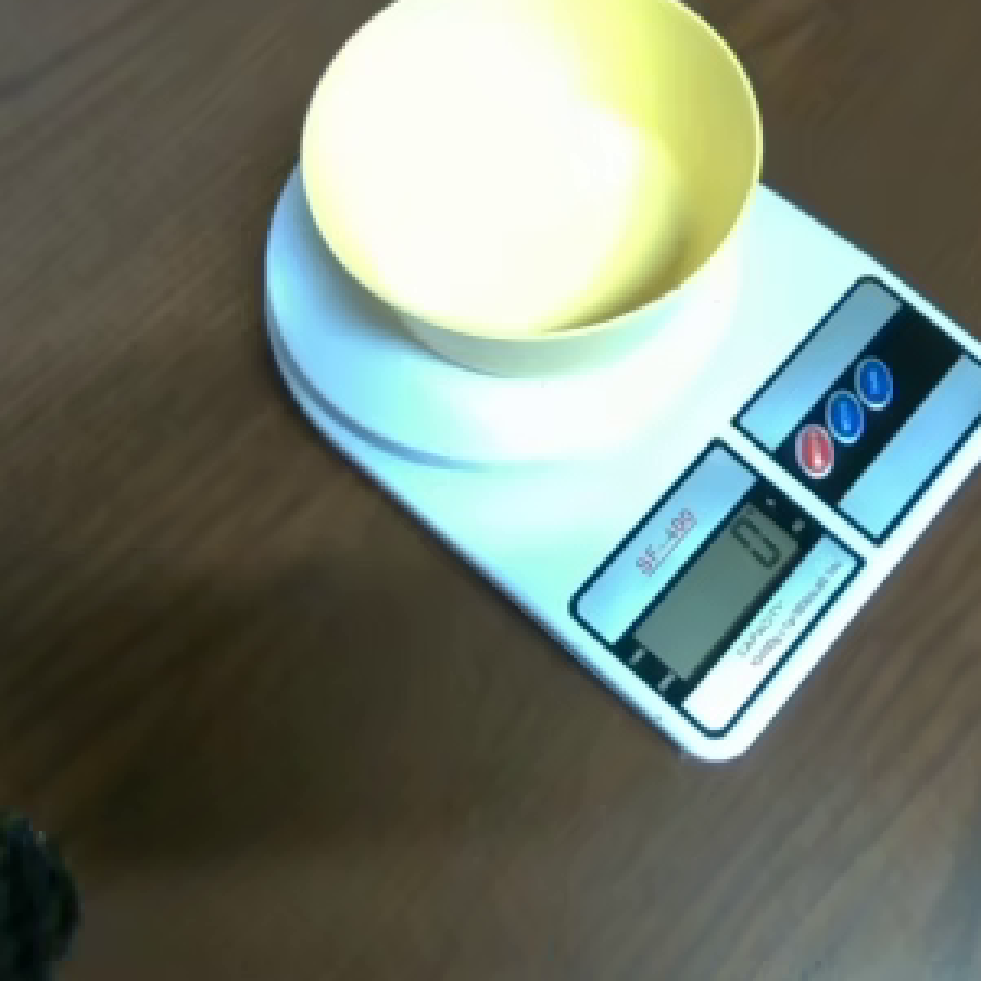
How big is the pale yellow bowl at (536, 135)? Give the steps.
Real size ≈ 11.3 cm
Edges: (397, 308), (684, 5)
Apparent size = √((684 − 397)² + (308 − 5)²) = 417 px
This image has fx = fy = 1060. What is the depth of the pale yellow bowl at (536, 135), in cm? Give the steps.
Depth = focal length × real size ÷ apparent size = 1060 × 11.3 ÷ 417 = 28.7 cm
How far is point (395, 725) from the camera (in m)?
0.302
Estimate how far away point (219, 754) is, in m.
0.301
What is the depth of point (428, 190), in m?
0.308
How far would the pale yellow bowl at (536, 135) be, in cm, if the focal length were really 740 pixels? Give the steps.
Depth = focal length × real size ÷ apparent size = 740 × 11.3 ÷ 417 = 20.1 cm
